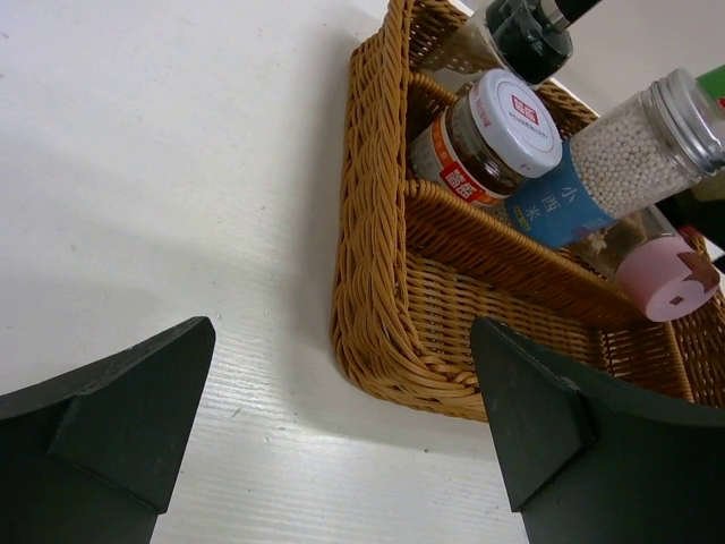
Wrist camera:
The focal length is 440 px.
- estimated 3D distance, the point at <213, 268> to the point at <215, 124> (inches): 3.5
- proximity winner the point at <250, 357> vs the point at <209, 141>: point at <250, 357>
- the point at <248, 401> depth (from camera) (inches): 8.1
